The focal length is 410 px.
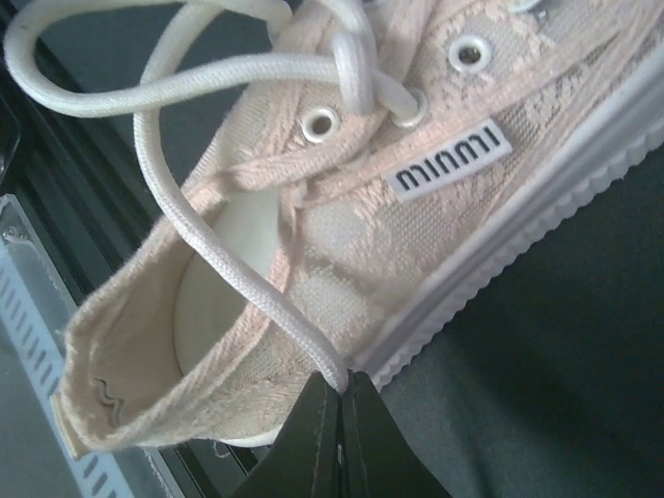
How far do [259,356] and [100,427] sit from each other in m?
0.038

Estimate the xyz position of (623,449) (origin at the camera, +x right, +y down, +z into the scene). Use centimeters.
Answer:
(8.2, 5.5, 11.1)

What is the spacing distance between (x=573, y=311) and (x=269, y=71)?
10.6 centimetres

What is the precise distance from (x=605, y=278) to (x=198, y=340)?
0.122m

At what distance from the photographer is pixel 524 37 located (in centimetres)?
8.1

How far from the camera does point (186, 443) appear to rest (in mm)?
191

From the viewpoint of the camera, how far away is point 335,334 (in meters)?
0.095

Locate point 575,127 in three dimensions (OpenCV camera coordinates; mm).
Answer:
(50, -25, 82)

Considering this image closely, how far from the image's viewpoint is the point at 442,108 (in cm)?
8.5

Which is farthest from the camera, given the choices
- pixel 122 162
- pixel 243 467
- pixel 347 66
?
pixel 122 162

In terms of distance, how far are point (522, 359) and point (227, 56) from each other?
0.580ft

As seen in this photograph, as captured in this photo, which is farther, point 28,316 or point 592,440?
point 28,316

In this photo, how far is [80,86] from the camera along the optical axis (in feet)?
0.823

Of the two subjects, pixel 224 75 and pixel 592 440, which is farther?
pixel 592 440

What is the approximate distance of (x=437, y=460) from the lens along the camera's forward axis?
5.34 inches

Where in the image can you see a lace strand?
(229, 280)

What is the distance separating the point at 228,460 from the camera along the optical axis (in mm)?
178

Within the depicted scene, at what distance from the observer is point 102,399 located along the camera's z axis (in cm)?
9.6
